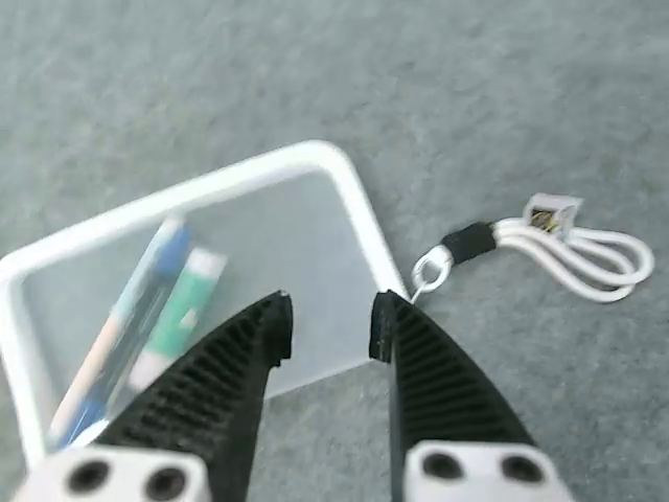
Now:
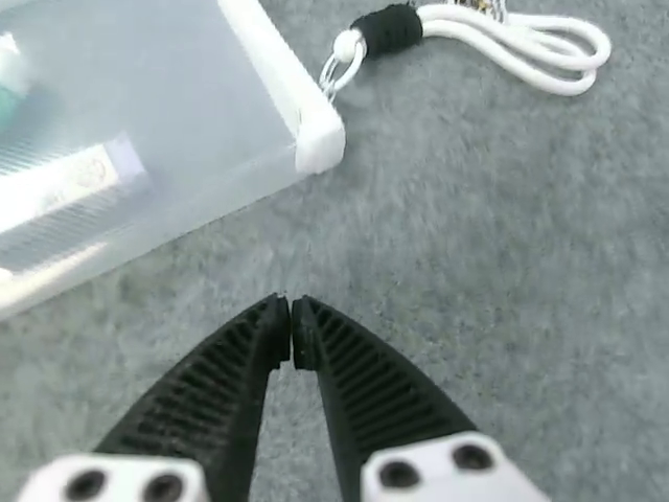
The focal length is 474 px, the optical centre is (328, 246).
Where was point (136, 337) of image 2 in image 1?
[277, 434]
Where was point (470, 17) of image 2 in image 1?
[536, 236]
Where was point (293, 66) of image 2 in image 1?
[393, 275]
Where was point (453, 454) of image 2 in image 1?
on the gripper
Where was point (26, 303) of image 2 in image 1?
hidden
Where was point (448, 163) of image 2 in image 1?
[497, 342]
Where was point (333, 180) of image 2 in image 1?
hidden
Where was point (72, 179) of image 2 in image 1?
hidden
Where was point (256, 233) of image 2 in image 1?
[354, 379]
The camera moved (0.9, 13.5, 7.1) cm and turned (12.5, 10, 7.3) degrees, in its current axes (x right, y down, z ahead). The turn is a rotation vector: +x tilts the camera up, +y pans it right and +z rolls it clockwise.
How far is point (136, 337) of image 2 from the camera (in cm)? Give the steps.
Same point in image 1: (277, 434)
Lens distortion: small
With the camera's turn undone = (277, 434) rotated by (-12.5, -10, -7.3) degrees = (215, 588)
Shift in y = 588 − 337 = 251 px
Pixels from centre = 588 − 246 = 342 px
Depth = (focal length × move down − pixels from centre × move ahead) / shift = (474 × 13.5 − 342 × 7.1) / 251 = (6399 − 2428.2) / 251 = 3970.8 / 251 = 15.8 cm
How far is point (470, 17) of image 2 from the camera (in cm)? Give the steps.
Same point in image 1: (536, 236)
Lens distortion: small
With the camera's turn undone = (536, 236) rotated by (-12.5, -10, -7.3) degrees = (449, 318)
Shift in y = 318 − 17 = 301 px
Pixels from centre = 318 − 246 = 72 px
Depth = (focal length × move down − pixels from centre × move ahead) / shift = (474 × 13.5 − 72 × 7.1) / 301 = (6399 − 511.2) / 301 = 5887.8 / 301 = 19.6 cm
